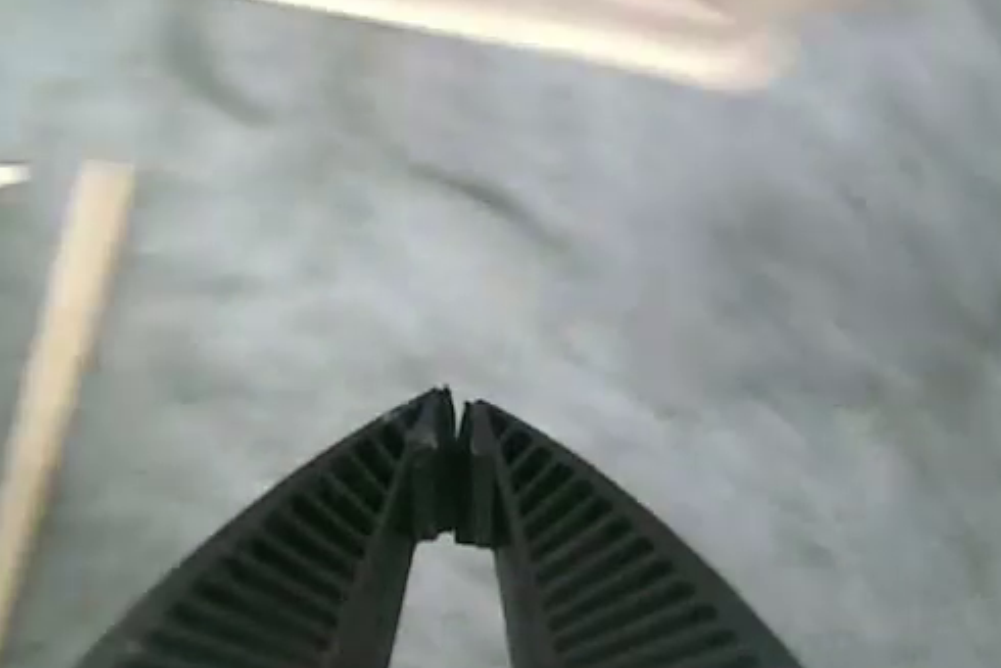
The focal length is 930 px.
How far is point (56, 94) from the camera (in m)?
0.224
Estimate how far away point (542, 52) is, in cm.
21.8
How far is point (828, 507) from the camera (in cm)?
22.0
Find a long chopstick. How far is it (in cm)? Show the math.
Location: (48, 376)
Edges: (12, 429), (63, 442)
Size in pixels = sqrt((63 - 12)**2 + (442 - 429)**2) = 53 px
Real size ~ 1.3 cm
Distance from the camera = focal length * real size / size in pixels = 930 * 1.3 / 53 = 22.8 cm
